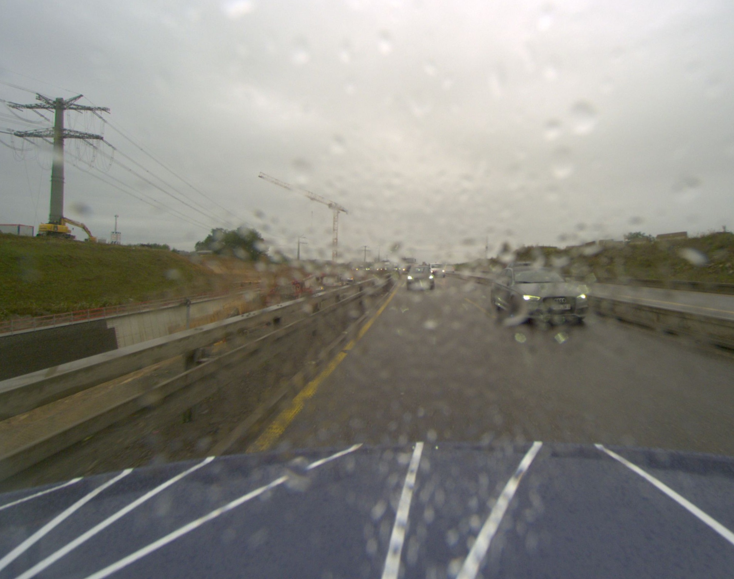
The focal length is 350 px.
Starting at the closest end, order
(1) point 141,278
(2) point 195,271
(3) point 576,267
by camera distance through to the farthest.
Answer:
(3) point 576,267, (1) point 141,278, (2) point 195,271

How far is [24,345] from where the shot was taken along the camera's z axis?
40387mm

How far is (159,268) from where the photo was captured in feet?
239

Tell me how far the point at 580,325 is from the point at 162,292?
68490 mm

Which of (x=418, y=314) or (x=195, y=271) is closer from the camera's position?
(x=418, y=314)

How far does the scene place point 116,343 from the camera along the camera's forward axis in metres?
50.0

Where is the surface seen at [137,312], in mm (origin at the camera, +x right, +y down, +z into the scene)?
(-30492, 2997, 54341)

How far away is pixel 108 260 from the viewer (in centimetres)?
6476

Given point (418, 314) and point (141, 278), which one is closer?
point (418, 314)

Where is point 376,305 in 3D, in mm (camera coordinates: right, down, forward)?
(569, 622, 14217)

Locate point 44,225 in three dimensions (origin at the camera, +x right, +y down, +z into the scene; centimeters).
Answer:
(-5245, -1113, 6755)

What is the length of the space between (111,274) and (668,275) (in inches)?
2844

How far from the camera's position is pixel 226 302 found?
76.6 metres

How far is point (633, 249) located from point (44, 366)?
6153 cm

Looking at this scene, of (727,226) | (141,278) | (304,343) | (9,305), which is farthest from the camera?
(141,278)

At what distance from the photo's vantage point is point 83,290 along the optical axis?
53721mm

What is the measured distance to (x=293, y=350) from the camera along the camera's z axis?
546cm

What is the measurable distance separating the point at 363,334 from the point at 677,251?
31844mm

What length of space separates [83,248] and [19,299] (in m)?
20.5

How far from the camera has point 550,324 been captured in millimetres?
8522

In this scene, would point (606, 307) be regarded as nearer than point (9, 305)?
Yes

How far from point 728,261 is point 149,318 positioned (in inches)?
2585

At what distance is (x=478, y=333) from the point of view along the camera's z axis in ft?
26.5
